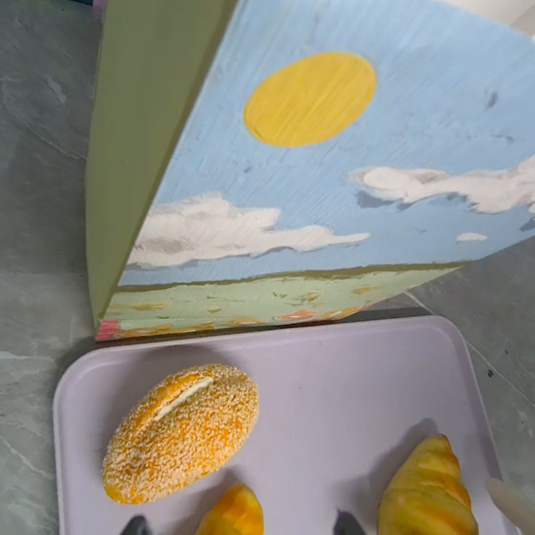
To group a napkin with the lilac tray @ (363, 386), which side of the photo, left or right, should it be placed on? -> right
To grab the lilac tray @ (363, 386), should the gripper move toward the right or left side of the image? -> right
